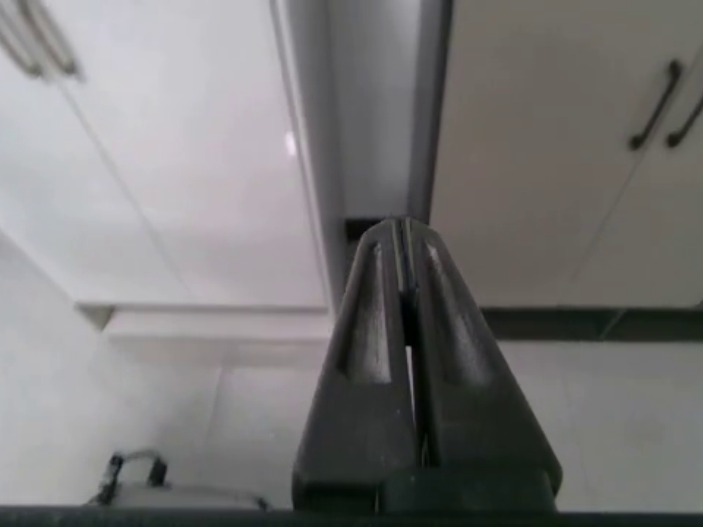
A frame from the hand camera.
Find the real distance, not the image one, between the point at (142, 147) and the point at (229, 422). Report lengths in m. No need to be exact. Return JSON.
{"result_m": 0.58}
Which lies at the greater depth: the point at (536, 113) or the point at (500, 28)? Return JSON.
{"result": "point at (536, 113)"}
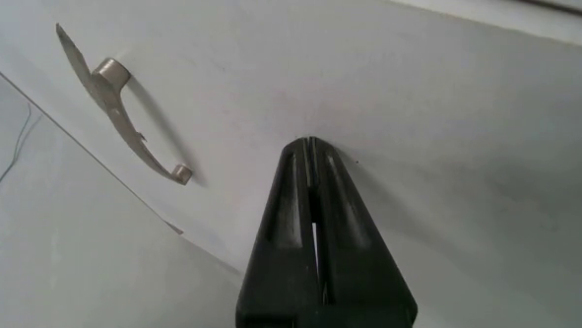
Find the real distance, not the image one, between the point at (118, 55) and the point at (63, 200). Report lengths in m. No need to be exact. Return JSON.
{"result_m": 1.06}
